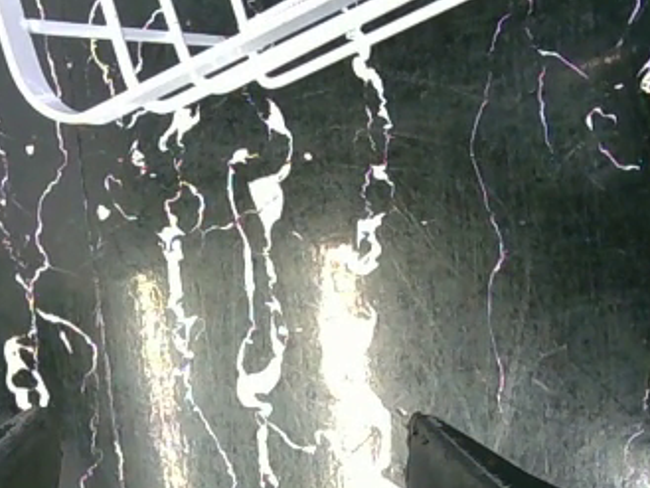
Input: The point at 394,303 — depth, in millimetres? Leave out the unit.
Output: 286
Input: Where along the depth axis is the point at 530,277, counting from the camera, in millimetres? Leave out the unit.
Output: 267
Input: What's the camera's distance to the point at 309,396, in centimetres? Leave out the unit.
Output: 30.2
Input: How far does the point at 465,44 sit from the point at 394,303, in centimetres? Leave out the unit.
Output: 9.1
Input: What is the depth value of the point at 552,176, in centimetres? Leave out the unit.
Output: 26.2
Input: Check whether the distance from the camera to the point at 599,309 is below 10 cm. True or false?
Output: false
